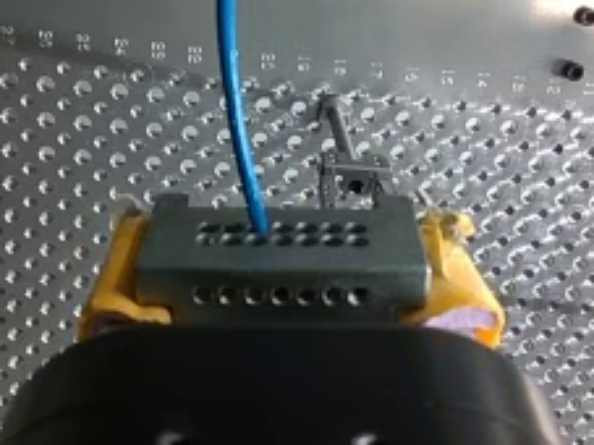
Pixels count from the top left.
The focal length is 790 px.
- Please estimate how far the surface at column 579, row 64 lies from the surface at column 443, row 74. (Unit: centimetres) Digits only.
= 7.7
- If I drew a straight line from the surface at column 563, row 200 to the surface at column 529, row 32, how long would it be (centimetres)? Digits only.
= 10.7
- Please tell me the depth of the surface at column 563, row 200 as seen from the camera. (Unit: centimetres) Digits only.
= 48.5
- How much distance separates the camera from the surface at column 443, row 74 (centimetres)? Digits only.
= 45.3
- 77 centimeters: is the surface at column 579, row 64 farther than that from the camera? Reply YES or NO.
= NO
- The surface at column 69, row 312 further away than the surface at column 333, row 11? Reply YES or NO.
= YES
